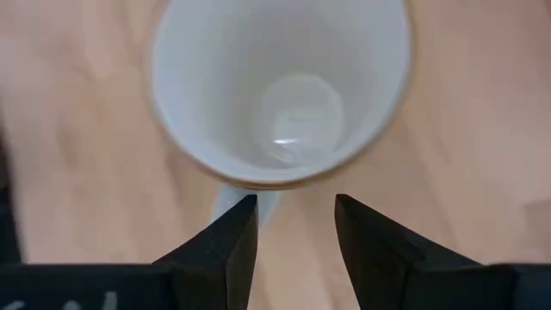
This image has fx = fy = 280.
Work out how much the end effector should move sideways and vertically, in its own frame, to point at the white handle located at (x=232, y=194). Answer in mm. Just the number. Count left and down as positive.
+42, +45
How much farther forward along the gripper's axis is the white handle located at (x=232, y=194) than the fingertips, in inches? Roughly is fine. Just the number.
4
